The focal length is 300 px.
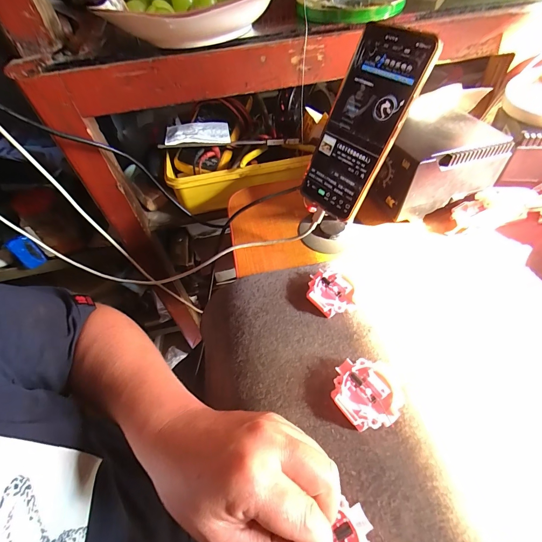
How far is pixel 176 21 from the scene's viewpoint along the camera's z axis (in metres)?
0.288

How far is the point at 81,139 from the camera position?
1.186 ft

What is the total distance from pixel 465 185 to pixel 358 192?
0.556 feet

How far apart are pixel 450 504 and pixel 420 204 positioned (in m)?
0.295

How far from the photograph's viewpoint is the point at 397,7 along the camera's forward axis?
348mm

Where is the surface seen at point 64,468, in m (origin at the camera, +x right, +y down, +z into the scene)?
(-0.151, 0.144, 0.221)

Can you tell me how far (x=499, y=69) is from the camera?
420mm

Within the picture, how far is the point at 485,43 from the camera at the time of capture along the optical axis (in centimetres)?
38.6

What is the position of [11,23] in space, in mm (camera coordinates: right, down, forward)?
(-254, -242, 296)

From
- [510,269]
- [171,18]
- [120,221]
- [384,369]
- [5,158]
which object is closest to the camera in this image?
[384,369]

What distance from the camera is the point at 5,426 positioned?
7.57 inches

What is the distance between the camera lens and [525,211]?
0.370 metres

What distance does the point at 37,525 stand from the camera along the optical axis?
0.194 m

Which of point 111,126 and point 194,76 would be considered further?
point 111,126

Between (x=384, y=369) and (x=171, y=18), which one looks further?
(x=171, y=18)

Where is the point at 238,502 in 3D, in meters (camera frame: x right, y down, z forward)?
(-0.017, 0.124, 0.162)

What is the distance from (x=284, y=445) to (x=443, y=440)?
137 mm

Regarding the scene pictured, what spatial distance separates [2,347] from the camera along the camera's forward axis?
0.721 feet

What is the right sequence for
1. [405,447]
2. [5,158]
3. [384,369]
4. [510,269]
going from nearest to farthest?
[405,447]
[384,369]
[510,269]
[5,158]

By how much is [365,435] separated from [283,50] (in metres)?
0.403

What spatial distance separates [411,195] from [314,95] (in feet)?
1.144

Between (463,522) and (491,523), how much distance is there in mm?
19

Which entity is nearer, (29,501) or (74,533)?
(29,501)
